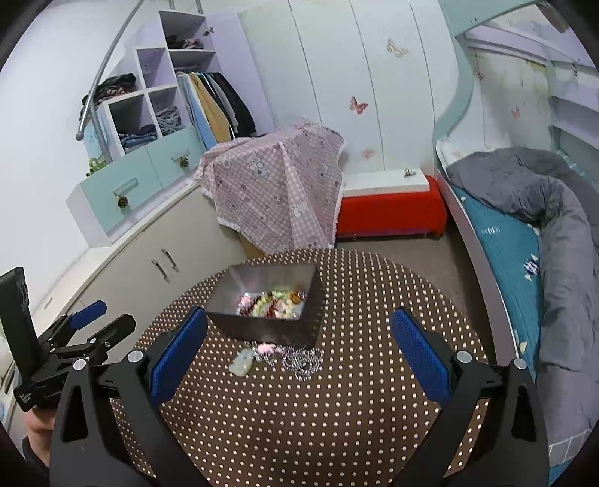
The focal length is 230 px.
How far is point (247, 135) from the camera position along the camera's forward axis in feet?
4.609

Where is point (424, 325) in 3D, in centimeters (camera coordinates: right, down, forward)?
(16.0, 10.2, 25.0)

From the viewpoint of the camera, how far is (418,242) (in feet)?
4.525

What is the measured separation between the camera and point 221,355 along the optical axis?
29.4 centimetres

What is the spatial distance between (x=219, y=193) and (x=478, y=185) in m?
1.333

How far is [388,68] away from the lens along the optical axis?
108.1 centimetres

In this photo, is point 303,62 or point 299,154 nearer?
point 299,154

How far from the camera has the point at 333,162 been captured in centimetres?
134.1

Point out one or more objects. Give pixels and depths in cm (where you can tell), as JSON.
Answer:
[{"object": "dotted table", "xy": [299, 430], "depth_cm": 18.8}, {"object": "silver chain", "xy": [303, 361]}, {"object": "beaded jewelry", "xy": [275, 302], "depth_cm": 34.8}, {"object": "metal box", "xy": [310, 318], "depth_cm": 26.6}]

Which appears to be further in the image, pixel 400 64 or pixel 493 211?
pixel 400 64

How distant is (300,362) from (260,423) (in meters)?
0.092

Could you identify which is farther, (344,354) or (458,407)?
(344,354)

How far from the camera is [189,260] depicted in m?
1.001

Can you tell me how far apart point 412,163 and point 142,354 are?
5.660ft

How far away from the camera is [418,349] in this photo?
0.260 feet

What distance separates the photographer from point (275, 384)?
24.2 centimetres

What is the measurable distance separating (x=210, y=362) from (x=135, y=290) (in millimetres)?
657

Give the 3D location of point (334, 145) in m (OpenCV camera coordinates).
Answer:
(0.227, -0.616, 1.343)
